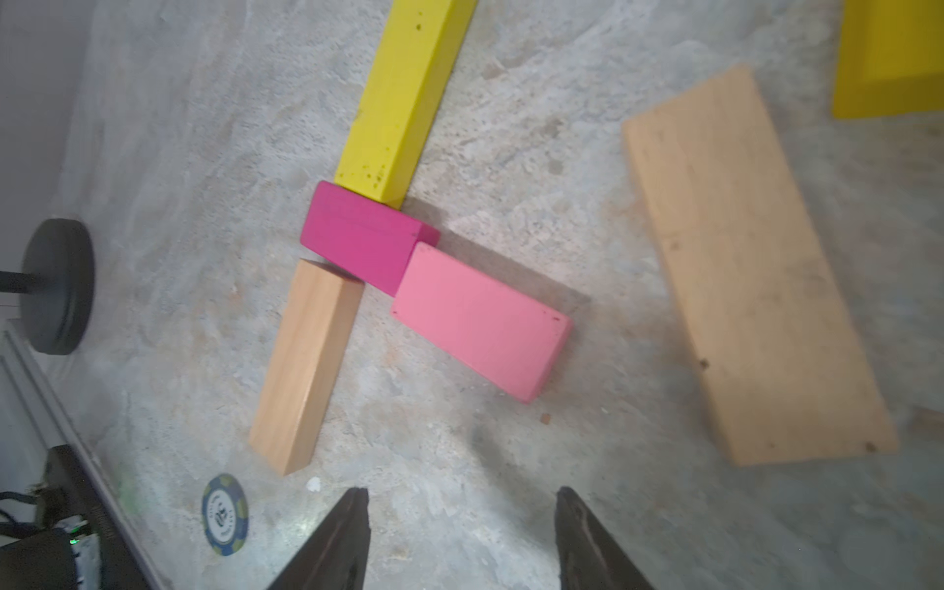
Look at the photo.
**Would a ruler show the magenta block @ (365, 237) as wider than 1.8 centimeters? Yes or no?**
yes

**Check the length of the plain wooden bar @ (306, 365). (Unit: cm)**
9.3

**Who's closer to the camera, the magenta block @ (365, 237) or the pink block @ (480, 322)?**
pink block

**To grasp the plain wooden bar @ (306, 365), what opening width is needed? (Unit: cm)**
3.3

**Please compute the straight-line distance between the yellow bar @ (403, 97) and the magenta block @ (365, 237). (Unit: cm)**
5.3

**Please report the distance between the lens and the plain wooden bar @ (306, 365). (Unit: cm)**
14.9

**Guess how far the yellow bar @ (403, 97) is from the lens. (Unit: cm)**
13.0

